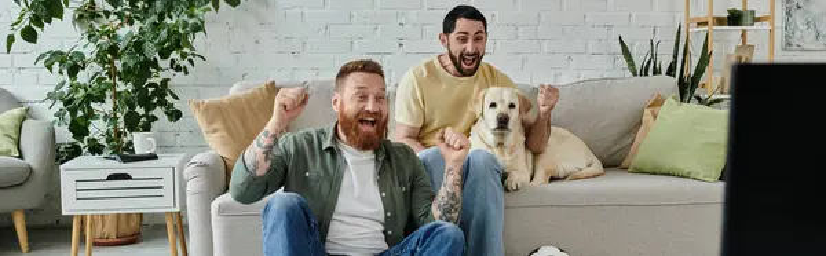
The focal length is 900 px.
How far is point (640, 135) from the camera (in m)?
3.346
